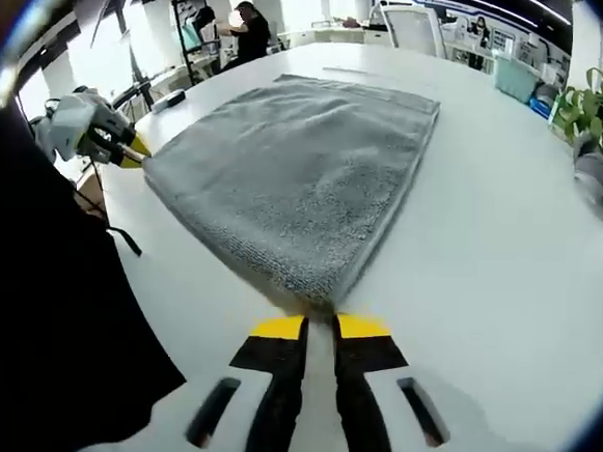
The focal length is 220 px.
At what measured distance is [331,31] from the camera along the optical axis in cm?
212.7

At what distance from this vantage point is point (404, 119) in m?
0.25

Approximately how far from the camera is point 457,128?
22.9 centimetres

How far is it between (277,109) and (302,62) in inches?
16.16

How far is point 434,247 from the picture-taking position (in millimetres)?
138

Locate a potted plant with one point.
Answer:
[592,110]

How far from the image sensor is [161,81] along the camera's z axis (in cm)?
142.2

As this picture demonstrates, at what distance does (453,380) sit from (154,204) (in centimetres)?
31.6

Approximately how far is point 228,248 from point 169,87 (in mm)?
2501

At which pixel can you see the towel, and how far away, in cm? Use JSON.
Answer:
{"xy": [291, 172], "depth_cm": 20.2}

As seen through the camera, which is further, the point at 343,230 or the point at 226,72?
the point at 226,72

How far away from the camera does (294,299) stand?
0.439 ft

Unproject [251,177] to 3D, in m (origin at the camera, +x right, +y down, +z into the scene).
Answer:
(-0.049, -0.047, 0.207)

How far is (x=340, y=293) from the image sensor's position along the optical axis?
129 millimetres

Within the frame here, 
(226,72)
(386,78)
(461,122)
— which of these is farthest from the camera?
(226,72)

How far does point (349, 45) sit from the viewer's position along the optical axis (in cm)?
77.0

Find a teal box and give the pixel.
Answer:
(514,79)

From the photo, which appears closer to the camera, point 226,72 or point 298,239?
point 298,239

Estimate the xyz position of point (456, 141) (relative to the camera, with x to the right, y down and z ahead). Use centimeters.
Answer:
(19.3, -10.5, 21.0)

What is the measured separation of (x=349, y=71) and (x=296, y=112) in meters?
0.29
